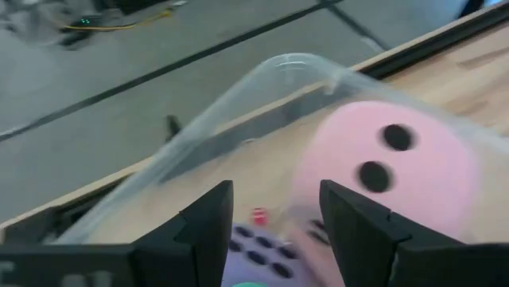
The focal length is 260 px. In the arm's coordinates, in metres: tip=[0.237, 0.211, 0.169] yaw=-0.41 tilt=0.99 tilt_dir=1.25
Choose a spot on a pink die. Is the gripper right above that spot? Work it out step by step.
Pink die: at (384, 150)
Spot straight below the gripper: (288, 255)
Offset right in the picture ~ 0.053 m
Offset up in the picture ~ 0.025 m
Picture right, in the arm's axes = (cos(yaw), sin(yaw)) = (cos(-0.41), sin(-0.41)) = (0.917, -0.399)
Picture up, in the arm's axes = (-sin(yaw), cos(yaw)) = (0.399, 0.917)
Move = offset right * picture right + offset up * picture up = 0.053 * (0.917, -0.399) + 0.025 * (0.399, 0.917) = (0.059, 0.002) m
Goal = tip + move = (0.237, 0.211) + (0.059, 0.002) = (0.296, 0.213) m
Distance to move = sqrt(0.059**2 + 0.002**2) = 0.059 m
Lined up (within 0.02 m)? 0.059 >= 0.02, so no
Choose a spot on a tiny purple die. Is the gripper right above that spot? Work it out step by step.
Tiny purple die: at (264, 261)
Spot straight below the gripper: (288, 255)
Offset right in the picture ~ -0.017 m
Offset up in the picture ~ -0.008 m
Picture right, in the arm's axes = (cos(yaw), sin(yaw)) = (cos(-0.41), sin(-0.41)) = (0.917, -0.399)
Picture up, in the arm's axes = (-sin(yaw), cos(yaw)) = (0.399, 0.917)
Move = offset right * picture right + offset up * picture up = -0.017 * (0.917, -0.399) + (-0.008) * (0.399, 0.917) = (-0.019, -0.001) m
Goal = tip + move = (0.237, 0.211) + (-0.019, -0.001) = (0.218, 0.210) m
Distance to move = sqrt((-0.019)**2 + (-0.001)**2) = 0.019 m
Lined up (within 0.02 m)? 0.019 < 0.02, so yes
